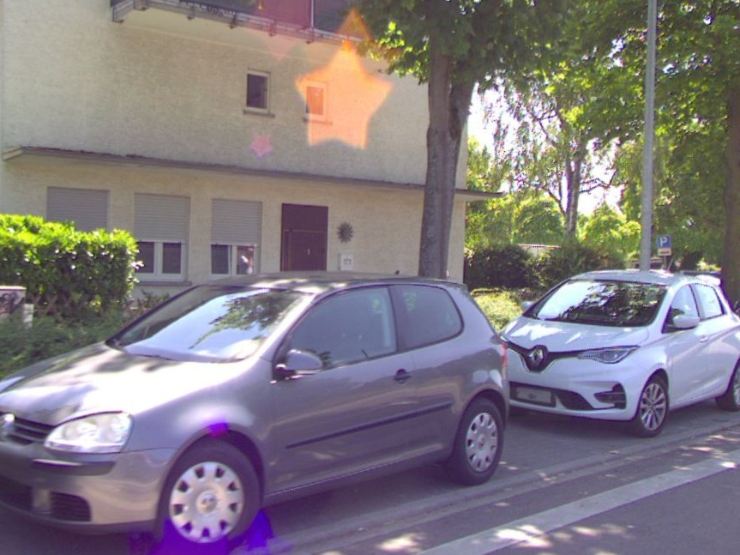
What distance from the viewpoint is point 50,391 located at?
452cm

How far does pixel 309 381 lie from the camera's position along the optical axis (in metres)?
4.98

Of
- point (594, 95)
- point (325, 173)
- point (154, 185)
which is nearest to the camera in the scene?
point (154, 185)

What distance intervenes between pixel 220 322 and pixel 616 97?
17.9m

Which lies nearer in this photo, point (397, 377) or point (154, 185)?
point (397, 377)

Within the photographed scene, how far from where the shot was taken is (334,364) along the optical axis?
5173 millimetres

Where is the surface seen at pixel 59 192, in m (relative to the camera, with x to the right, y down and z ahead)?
(-5.84, -1.54, 15.34)

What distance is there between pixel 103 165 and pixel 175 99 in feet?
7.97

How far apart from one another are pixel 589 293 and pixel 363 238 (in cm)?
989

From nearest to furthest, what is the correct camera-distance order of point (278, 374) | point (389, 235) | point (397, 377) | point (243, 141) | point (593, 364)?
point (278, 374) → point (397, 377) → point (593, 364) → point (243, 141) → point (389, 235)

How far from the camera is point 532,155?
93.9 feet

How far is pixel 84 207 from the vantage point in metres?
15.7

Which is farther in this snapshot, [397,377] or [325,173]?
[325,173]

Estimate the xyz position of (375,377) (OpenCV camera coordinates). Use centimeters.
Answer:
(1, 60, 539)

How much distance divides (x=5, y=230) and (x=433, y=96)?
18.5 feet

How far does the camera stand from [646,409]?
8.69 meters

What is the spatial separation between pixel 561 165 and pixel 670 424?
20.5 metres

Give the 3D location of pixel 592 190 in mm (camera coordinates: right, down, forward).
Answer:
(6448, -2492, 26736)

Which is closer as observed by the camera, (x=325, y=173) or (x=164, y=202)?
(x=164, y=202)

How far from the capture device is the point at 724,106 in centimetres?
1996

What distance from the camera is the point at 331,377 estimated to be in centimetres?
516

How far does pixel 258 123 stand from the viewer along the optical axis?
1815cm

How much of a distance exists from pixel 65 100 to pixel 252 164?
4331 mm
